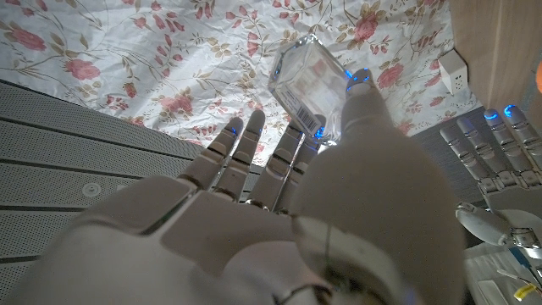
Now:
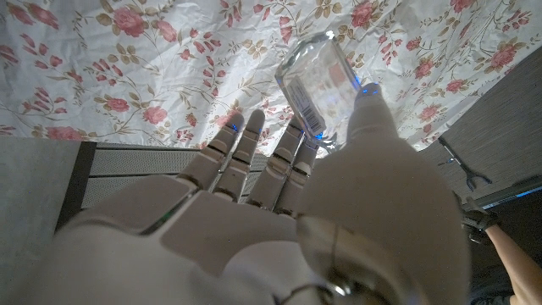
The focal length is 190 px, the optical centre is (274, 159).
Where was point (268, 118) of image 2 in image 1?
[218, 116]
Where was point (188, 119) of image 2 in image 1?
[126, 87]
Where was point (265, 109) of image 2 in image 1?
[217, 107]
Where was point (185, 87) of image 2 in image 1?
[132, 55]
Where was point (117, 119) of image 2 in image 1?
[22, 55]
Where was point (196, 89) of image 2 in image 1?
[145, 61]
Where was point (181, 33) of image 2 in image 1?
[141, 0]
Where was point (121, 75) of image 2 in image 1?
[44, 10]
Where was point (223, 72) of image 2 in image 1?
[179, 57]
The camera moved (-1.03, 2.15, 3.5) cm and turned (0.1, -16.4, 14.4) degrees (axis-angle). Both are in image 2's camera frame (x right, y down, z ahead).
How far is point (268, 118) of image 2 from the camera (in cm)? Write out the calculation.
Match in image 1: (218, 116)
Lens distortion: small
With the camera's turn undone = (218, 116) rotated by (-0.1, 16.4, -14.4) degrees = (265, 126)
Parallax in y = 126 - 118 = 8 px, too small to triangulate
Depth ≈ 62.4 cm
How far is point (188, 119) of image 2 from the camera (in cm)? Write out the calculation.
Match in image 1: (126, 87)
Lens distortion: small, but non-square pixels can throw off triangulation
Depth ≈ 58.6 cm
